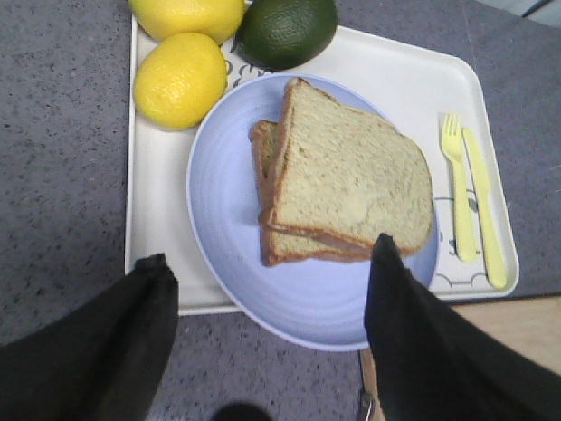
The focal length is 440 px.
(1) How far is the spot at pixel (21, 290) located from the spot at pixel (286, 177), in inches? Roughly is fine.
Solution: 7
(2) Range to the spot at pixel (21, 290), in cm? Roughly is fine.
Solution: 28
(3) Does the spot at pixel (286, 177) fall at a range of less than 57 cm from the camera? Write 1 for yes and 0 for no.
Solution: 1
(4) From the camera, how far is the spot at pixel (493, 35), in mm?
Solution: 565
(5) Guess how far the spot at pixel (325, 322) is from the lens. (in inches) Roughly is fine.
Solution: 13
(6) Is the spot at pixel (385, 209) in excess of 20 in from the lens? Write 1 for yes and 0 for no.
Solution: 0
